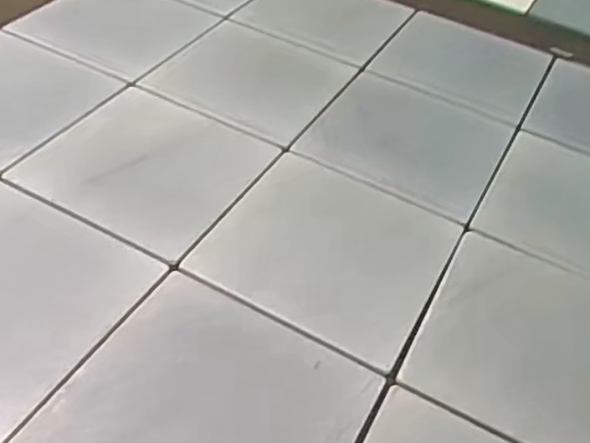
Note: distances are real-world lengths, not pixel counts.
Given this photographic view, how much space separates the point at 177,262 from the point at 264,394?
0.225 metres

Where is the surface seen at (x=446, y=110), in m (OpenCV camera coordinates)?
(0.275, -0.201, 1.221)

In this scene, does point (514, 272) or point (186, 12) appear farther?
point (186, 12)

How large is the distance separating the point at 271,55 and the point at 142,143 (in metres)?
0.337

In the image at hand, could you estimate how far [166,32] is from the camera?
1.313 meters

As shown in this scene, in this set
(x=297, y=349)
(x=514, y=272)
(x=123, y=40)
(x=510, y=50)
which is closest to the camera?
(x=297, y=349)

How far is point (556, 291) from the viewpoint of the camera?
0.888 meters

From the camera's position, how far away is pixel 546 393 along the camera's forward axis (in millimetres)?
872

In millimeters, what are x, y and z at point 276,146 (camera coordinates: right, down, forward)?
(-30, -122, 1099)

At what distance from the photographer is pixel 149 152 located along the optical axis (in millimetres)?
1049

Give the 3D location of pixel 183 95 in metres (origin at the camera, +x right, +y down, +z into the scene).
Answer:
(-0.199, -0.226, 1.195)

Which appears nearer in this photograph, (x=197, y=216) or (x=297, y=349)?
(x=297, y=349)

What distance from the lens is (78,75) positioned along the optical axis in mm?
1187

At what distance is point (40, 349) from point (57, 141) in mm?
389

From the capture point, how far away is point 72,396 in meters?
0.723

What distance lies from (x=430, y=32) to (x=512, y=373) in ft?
2.717

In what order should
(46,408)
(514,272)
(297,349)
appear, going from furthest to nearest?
(514,272), (297,349), (46,408)

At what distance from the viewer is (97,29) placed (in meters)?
1.306

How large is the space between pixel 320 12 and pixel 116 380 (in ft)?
3.072

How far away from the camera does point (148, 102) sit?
114.4 cm

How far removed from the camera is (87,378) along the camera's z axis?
74.2 centimetres

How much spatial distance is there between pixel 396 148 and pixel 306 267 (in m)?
0.393

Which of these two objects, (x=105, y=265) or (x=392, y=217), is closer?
(x=105, y=265)
